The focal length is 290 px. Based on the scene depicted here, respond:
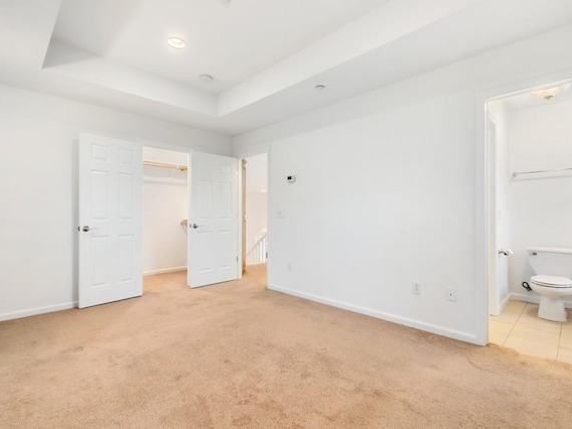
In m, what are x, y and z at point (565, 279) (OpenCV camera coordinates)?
(2.98, 0.69, 3.07)

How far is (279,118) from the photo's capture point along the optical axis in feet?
13.3

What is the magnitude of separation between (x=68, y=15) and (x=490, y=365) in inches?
166

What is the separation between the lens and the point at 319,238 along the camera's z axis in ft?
12.1

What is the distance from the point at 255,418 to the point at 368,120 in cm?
286

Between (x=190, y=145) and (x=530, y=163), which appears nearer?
(x=530, y=163)

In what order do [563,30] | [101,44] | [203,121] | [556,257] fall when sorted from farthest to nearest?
[203,121], [556,257], [101,44], [563,30]

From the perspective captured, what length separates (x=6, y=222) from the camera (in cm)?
307

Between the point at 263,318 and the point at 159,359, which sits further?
the point at 263,318

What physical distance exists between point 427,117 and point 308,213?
5.78ft

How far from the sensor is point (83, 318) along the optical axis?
3.09 meters

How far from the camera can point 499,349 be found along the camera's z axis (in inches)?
91.2

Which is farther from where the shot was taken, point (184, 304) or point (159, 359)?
point (184, 304)

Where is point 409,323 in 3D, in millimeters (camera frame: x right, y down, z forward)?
(1202, 1064, 2823)

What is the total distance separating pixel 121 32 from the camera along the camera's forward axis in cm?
260

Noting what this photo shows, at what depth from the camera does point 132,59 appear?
3.05 meters

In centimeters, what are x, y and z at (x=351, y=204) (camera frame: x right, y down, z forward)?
(76, -11, 332)

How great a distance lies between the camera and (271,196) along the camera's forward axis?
171 inches

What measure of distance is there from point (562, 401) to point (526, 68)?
89.6 inches

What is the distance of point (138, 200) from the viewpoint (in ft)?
12.8

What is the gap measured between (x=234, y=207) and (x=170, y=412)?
11.4 feet

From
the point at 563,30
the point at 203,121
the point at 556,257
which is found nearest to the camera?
the point at 563,30

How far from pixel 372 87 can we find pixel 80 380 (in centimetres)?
348
